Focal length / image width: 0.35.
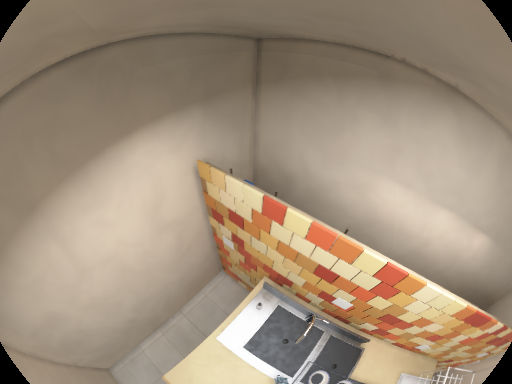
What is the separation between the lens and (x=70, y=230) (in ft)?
1.77

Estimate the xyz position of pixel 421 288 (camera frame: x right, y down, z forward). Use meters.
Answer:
(0.755, 0.440, 0.477)

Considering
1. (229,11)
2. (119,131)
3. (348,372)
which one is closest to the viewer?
(229,11)

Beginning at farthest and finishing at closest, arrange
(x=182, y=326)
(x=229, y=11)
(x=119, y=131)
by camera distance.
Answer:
(x=182, y=326) → (x=119, y=131) → (x=229, y=11)

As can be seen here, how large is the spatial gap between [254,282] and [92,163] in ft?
5.52

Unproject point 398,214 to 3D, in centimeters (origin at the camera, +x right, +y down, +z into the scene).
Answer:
(104.4, 16.5, 101.3)

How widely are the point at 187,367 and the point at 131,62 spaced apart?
1.81 meters

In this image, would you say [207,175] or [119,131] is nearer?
[119,131]

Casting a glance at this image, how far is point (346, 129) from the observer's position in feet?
3.29

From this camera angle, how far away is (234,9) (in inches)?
13.69

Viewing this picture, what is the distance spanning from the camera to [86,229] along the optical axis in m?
0.63

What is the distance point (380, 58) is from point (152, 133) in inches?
51.40

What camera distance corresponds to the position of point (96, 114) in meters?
0.49

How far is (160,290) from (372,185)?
198.2 cm

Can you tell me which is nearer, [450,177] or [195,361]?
[450,177]

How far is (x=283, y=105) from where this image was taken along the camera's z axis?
1.19 m

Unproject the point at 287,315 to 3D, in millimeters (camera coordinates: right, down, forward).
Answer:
(235, 920, 1099)

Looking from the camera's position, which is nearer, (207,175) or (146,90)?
(146,90)

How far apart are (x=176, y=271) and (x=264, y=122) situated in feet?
5.04

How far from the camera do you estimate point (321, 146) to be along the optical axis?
3.893 feet

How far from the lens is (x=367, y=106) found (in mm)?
833

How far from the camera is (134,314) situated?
1.12 metres

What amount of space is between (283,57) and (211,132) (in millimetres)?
726
